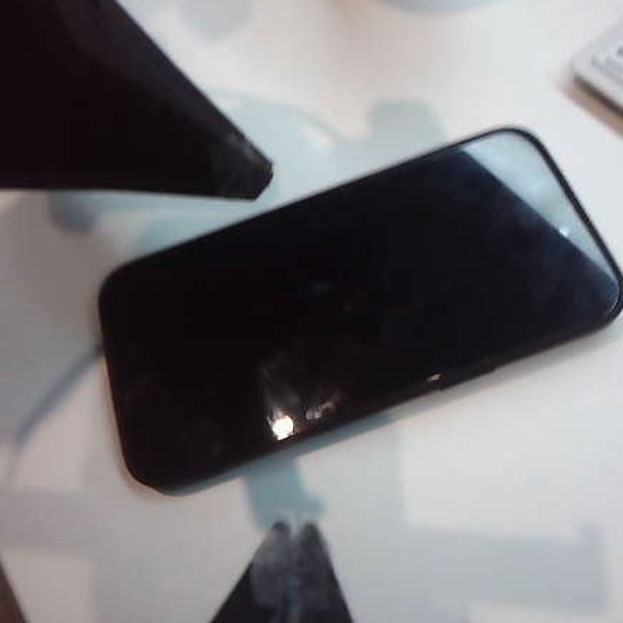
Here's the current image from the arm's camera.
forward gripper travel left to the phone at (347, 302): 11.3 centimetres.
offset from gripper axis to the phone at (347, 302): 0.5 centimetres to the right, 3.5 centimetres down.
